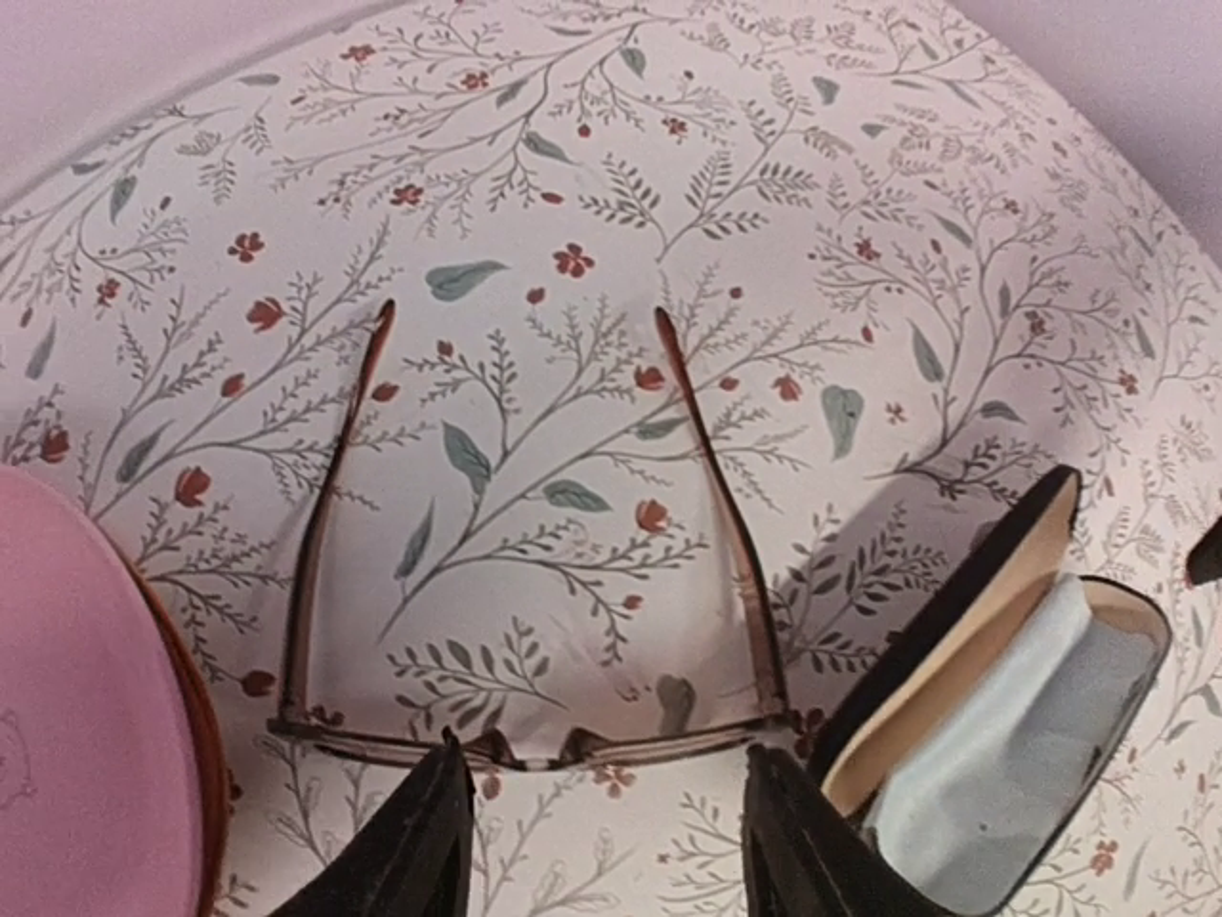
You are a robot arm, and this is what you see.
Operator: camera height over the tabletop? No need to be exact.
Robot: 0.21 m
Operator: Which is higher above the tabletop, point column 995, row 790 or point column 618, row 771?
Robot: point column 995, row 790
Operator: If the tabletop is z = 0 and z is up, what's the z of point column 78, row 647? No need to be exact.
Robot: 0.02 m
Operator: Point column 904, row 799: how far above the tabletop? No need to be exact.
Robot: 0.02 m
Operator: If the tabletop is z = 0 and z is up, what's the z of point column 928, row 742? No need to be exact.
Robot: 0.02 m
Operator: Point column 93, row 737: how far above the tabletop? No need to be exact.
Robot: 0.02 m
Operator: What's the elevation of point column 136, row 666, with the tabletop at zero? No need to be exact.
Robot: 0.02 m
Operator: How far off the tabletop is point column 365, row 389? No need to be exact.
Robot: 0.00 m
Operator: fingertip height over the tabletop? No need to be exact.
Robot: 0.10 m
